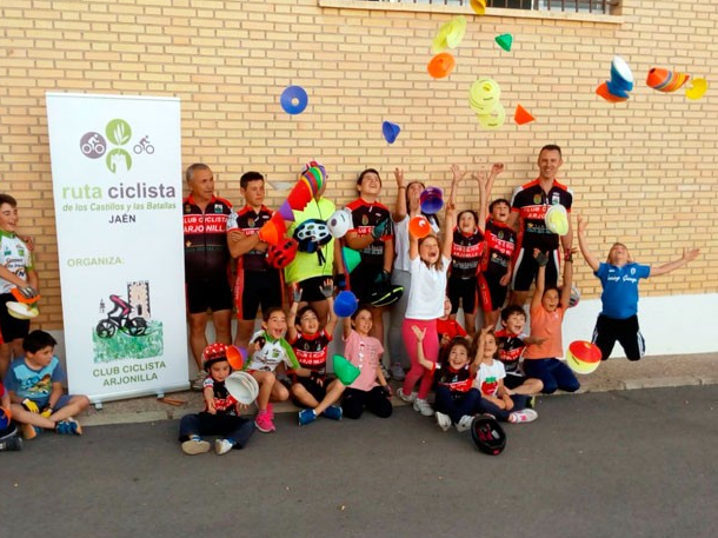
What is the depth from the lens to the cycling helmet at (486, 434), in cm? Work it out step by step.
Edges: (488, 414), (488, 455)
Real size parallel to the image plane ≈ 32.2 cm
Apparent size = 455 − 414 = 41 px
Focal length ≈ 620 px
Depth = focal length × real size / apparent size = 620 × 32.2 / 41 = 486.9 cm
